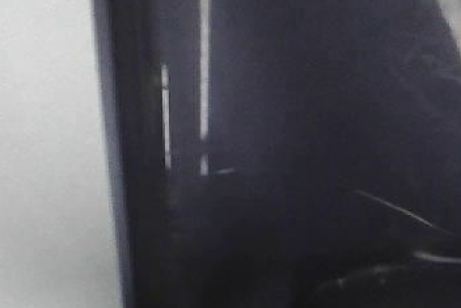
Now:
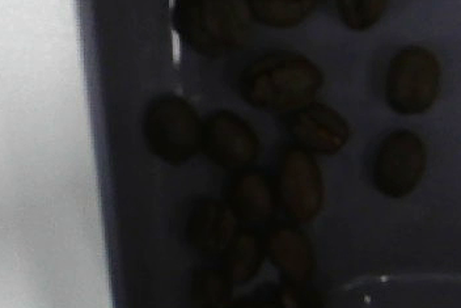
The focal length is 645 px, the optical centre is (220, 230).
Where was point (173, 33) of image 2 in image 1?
out of view
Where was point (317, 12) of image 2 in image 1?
out of view
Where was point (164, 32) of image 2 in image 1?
out of view
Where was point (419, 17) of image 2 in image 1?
out of view
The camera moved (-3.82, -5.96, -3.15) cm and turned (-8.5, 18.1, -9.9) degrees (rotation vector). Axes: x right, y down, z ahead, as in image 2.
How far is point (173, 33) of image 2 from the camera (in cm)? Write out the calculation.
In image 1: out of view, so can't triangulate
Depth by eye ≈ 10.6 cm
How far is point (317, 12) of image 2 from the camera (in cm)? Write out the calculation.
In image 1: out of view, so can't triangulate
Depth by eye ≈ 10.4 cm
